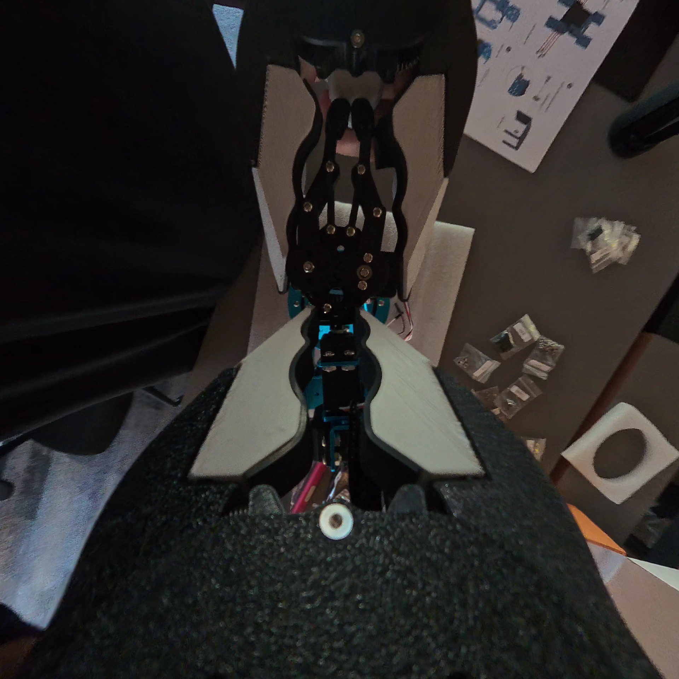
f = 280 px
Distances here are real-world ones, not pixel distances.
### Can you measure pixel x=387, y=415 to pixel x=156, y=256? Answer in a sentence.
Pixel x=387, y=415 and pixel x=156, y=256 are 255 mm apart.

### dist pixel x=227, y=344 to pixel x=214, y=145? Answer in a sentence.
The estimated distance from pixel x=214, y=145 to pixel x=227, y=344 is 258 mm.

### I need to know which of pixel x=54, y=383 and pixel x=227, y=344 is farther from the camera. Answer in a sentence.
Of pixel x=54, y=383 and pixel x=227, y=344, the camera is farther from pixel x=227, y=344.

### Depth estimate for pixel x=156, y=256, please. Answer in a sentence.
The range from the camera to pixel x=156, y=256 is 244 mm.

